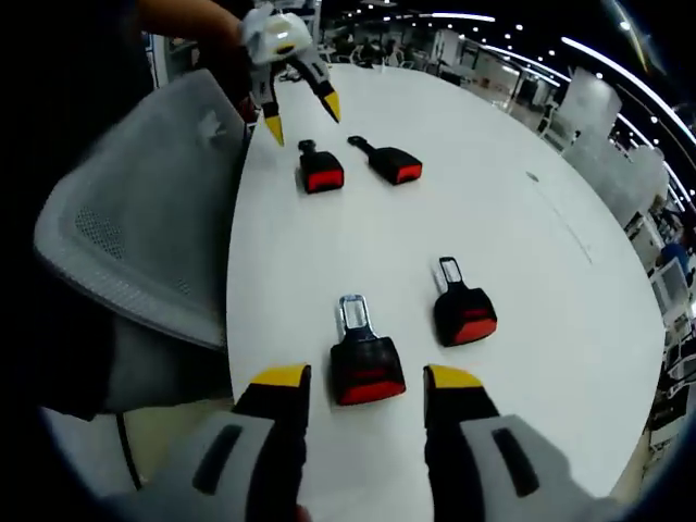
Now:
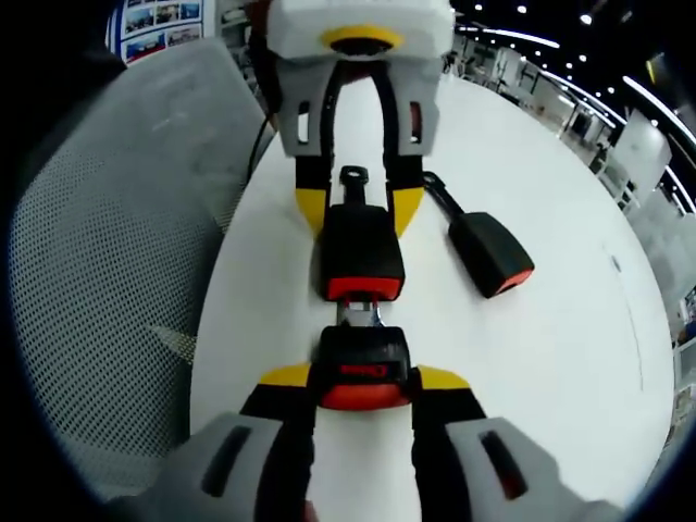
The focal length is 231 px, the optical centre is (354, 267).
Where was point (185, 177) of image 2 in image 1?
[208, 155]
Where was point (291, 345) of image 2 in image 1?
[287, 216]
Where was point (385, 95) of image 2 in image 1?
[318, 96]
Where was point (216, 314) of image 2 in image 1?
[242, 215]
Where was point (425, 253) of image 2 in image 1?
[355, 172]
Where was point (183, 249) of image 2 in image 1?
[213, 192]
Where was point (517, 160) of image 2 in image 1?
[432, 121]
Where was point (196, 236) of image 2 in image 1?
[219, 187]
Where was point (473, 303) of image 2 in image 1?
[387, 190]
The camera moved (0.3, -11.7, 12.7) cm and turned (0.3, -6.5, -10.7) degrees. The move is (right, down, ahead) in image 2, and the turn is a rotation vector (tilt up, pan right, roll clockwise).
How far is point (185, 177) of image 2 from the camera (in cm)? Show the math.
Match in image 1: (208, 155)
Lens distortion: too large to triangulate
Depth ≈ 15.6 cm
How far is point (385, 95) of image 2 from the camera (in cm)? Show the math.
Match in image 1: (318, 96)
Lens distortion: too large to triangulate
Depth ≈ 10.8 cm
